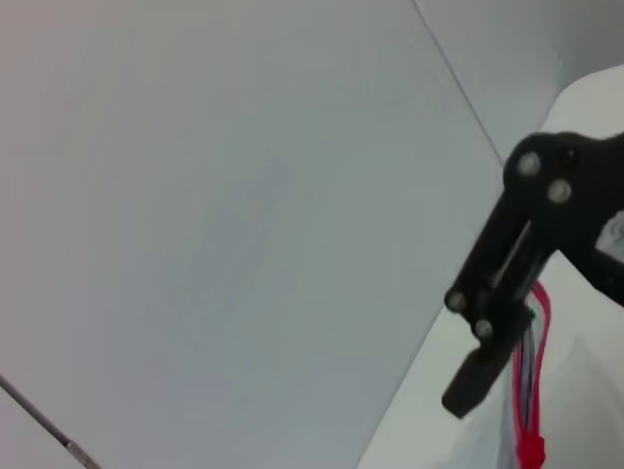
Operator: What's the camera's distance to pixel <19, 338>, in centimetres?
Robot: About 35.4 centimetres
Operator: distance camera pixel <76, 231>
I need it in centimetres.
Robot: About 37.6 centimetres
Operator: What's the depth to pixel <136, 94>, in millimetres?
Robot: About 403 millimetres
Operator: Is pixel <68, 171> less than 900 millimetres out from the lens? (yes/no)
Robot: Yes
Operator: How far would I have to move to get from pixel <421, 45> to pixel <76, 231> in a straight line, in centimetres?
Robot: About 28.4 centimetres
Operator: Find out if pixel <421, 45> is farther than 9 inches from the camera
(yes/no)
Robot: Yes
